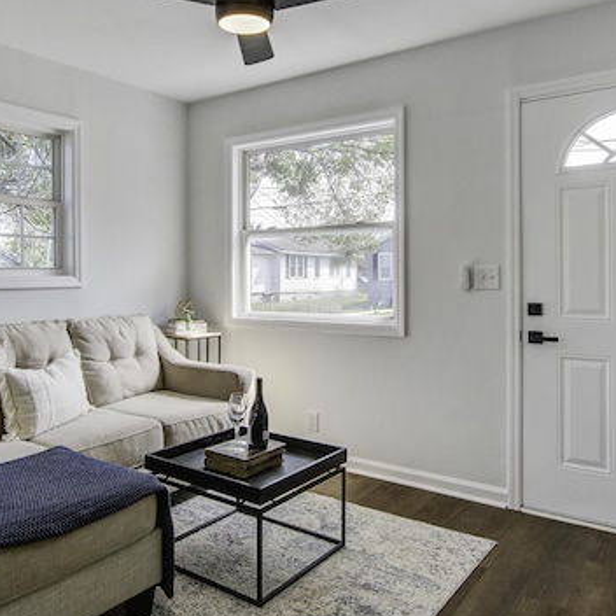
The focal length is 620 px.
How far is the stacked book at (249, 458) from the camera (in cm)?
242.4
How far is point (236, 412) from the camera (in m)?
2.680
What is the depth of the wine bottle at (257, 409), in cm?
255.1
